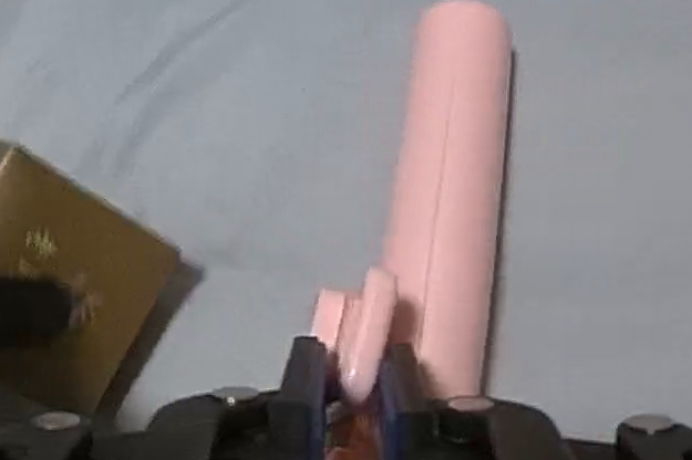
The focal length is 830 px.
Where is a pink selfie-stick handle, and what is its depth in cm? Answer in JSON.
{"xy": [440, 248], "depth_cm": 18.7}
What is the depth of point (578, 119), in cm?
22.4
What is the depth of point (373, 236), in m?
0.229
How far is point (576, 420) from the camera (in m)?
0.189
